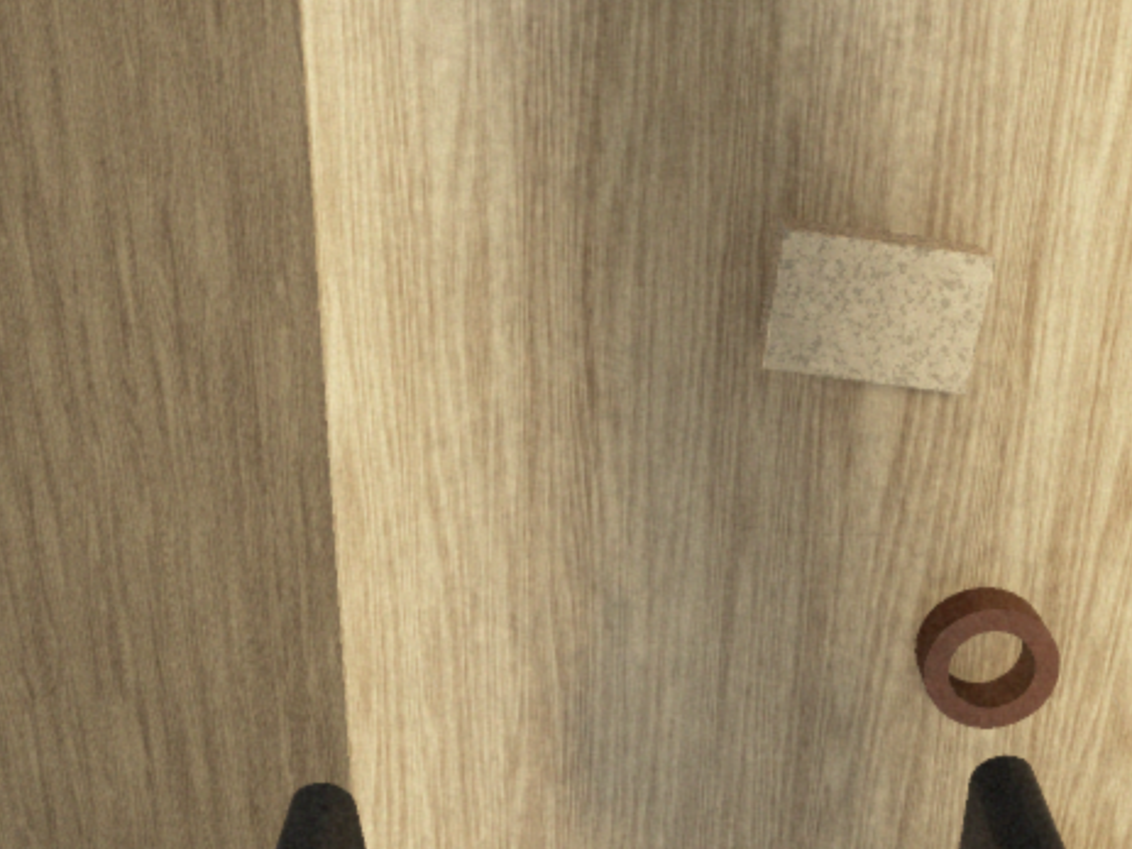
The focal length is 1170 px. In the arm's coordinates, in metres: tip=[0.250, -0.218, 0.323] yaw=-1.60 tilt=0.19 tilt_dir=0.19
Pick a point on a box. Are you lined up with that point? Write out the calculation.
Box: at (874, 304)
Going straight down, the gripper lands at: (682, 303)
Error right in the picture ≈ 0.062 m
Error up in the picture ≈ 0.004 m
Picture right, in the arm's axes = (cos(yaw), sin(yaw)) = (cos(-1.60), sin(-1.60)) = (-0.029, -1.000)
Picture up, in the arm's axes = (-sin(yaw), cos(yaw)) = (1.000, -0.029)
Move = error right · picture right + error up · picture up = 0.062 · (-0.029, -1.000) + 0.004 · (1.000, -0.029) = (0.002, -0.062) m
New position = tip + move = (0.250, -0.218) + (0.002, -0.062) = (0.252, -0.280) m
Distance to move = √(0.002² + (-0.062)²) = 0.062 m
Lined up (within 0.02 m)? 0.062 ≥ 0.02, so no
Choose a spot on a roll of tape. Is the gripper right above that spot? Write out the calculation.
Roll of tape: at (1001, 691)
Going straight down, the gripper lands at: (682, 303)
Error right in the picture ≈ 0.117 m
Error up in the picture ≈ -0.151 m
Picture right, in the arm's axes = (cos(yaw), sin(yaw)) = (cos(-1.60), sin(-1.60)) = (-0.029, -1.000)
Picture up, in the arm's axes = (-sin(yaw), cos(yaw)) = (1.000, -0.029)
Move = error right · picture right + error up · picture up = 0.117 · (-0.029, -1.000) + (-0.151) · (1.000, -0.029) = (-0.154, -0.113) m
New position = tip + move = (0.250, -0.218) + (-0.154, -0.113) = (0.096, -0.331) m
Distance to move = √((-0.154)² + (-0.113)²) = 0.191 m
Lined up (within 0.02 m)? 0.191 ≥ 0.02, so no
